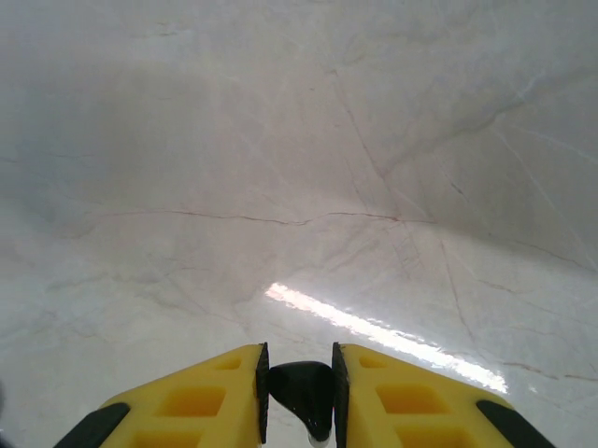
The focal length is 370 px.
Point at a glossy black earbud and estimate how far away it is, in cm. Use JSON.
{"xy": [301, 392], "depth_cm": 8.5}
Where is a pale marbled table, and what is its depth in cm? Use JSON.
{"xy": [280, 140], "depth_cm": 14.8}
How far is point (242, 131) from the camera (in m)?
0.155
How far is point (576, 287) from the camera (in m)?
0.114
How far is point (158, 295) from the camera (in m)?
0.198
